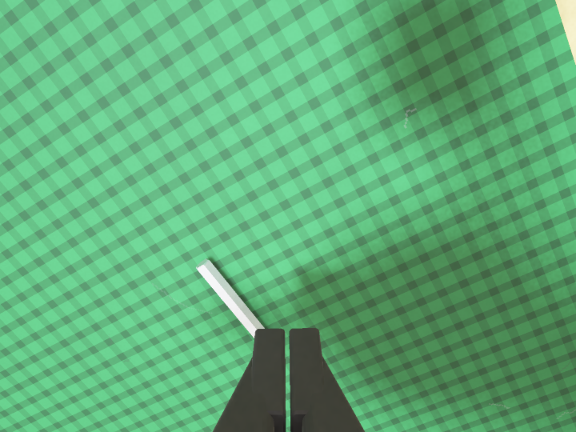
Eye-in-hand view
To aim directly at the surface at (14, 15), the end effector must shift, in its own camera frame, up.
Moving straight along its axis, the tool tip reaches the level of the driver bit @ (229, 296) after 4 centimeters.
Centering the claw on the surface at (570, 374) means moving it 11 centimeters to the right and 4 centimeters down.
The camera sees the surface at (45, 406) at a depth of 18 centimeters.
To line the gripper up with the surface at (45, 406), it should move 10 centimeters to the left and 7 centimeters down.
